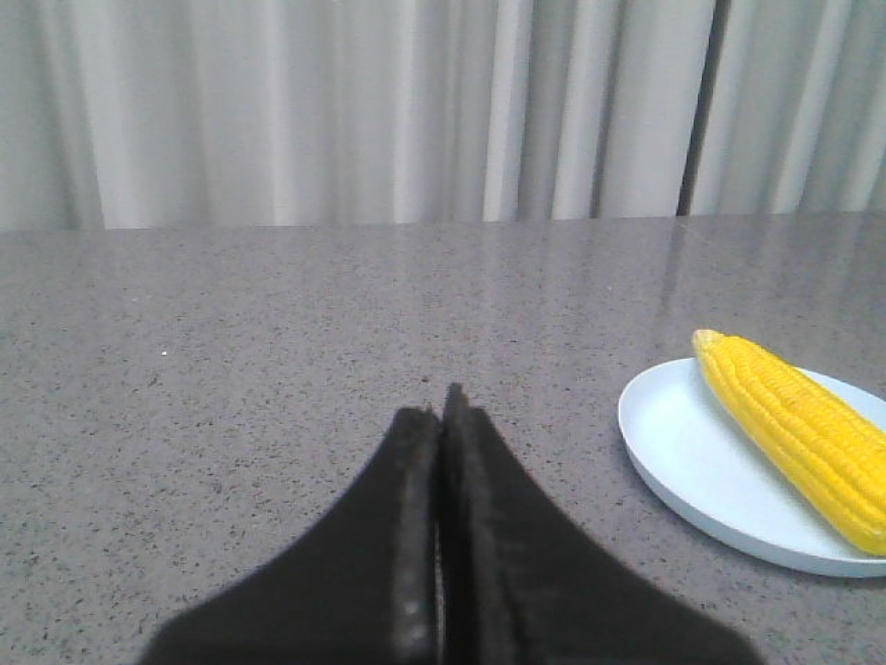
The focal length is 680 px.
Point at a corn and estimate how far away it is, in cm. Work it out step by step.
Position in the image: (802, 428)
Edges: (772, 462), (837, 396)
Apparent size = sqrt((837 - 772)^2 + (462 - 396)^2) = 93 px
Physical size ≈ 5.2 cm
Distance = focal length * physical size / apparent size = 680 * 5.2 / 93 = 38.0 cm
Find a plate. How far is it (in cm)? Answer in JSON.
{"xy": [691, 464], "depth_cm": 38.6}
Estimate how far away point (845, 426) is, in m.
0.352
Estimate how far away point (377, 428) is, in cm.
41.5
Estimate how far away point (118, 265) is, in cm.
63.3
